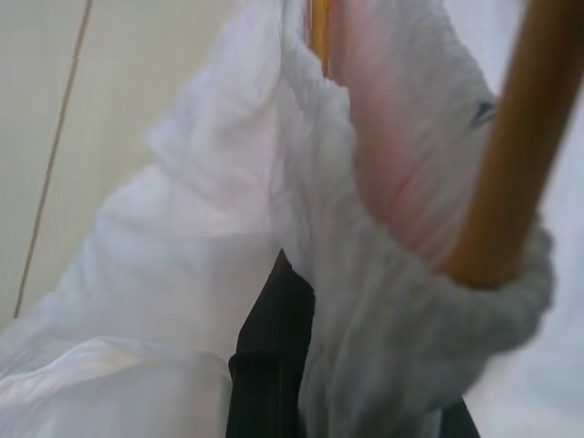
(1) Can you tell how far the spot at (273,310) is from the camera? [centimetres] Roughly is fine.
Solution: 7 centimetres
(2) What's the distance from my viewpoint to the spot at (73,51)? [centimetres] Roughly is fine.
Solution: 26 centimetres
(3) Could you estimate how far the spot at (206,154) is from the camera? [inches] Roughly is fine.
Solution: 8 inches
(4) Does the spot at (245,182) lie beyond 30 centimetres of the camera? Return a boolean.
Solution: false
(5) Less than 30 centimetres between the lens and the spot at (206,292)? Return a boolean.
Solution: true
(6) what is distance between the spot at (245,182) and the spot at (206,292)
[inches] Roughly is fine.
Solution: 2 inches
